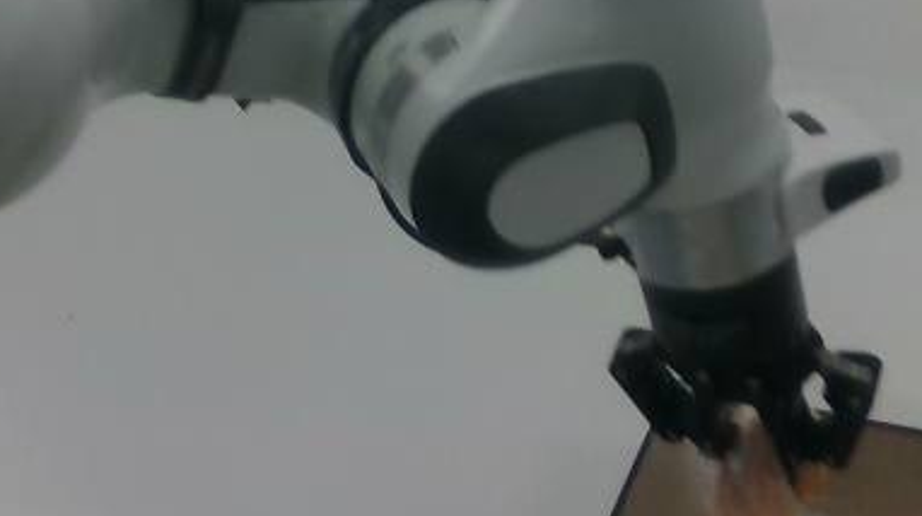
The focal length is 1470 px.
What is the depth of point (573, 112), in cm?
56.3
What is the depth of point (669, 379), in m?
0.765
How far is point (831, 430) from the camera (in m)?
0.710
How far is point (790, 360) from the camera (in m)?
0.695
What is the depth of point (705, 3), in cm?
57.5
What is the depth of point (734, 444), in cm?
77.2
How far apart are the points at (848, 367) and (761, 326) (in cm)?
6.1
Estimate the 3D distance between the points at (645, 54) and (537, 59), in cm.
4.5
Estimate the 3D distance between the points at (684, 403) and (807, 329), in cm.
10.1
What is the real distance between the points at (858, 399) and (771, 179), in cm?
13.5
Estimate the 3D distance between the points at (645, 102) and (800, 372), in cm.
20.1
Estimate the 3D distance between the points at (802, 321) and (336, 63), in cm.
25.2
